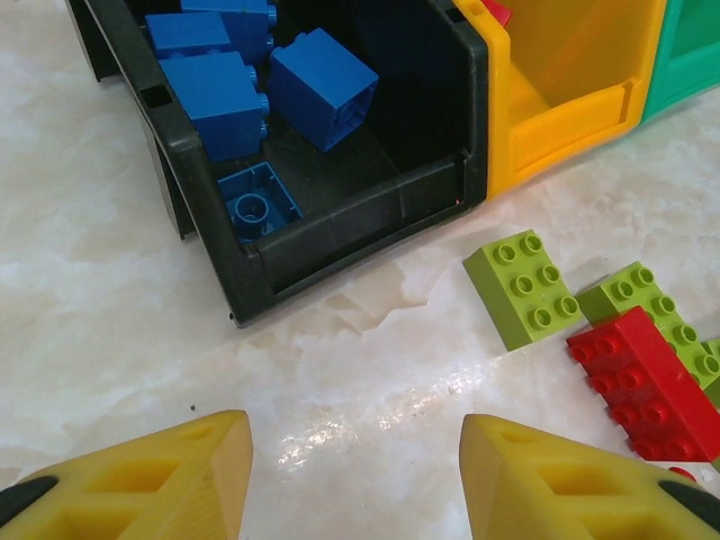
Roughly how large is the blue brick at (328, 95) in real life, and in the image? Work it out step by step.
Physical size ≈ 5.3 cm
Edges: (274, 50), (361, 123)
Size in the image = √((361 - 274)² + (123 - 50)²) = 114 px
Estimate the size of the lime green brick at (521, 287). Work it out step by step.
Physical size ≈ 4.6 cm
Edges: (498, 242), (547, 335)
Size in the image = √((547 - 498)² + (335 - 242)²) = 105 px
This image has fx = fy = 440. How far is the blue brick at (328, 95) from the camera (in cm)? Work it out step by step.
Depth = focal length × physical size / size in the image = 440 × 5.3 / 114 = 20.5 cm
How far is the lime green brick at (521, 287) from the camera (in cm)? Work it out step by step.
Depth = focal length × physical size / size in the image = 440 × 4.6 / 105 = 19.3 cm
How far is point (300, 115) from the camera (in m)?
0.209
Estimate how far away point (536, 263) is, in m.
0.204
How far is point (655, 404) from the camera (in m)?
0.182
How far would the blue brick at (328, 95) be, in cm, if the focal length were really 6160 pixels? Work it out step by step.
Depth = focal length × physical size / size in the image = 6160 × 5.3 / 114 = 286.4 cm
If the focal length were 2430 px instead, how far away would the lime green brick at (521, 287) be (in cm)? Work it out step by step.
Depth = focal length × physical size / size in the image = 2430 × 4.6 / 105 = 106.5 cm
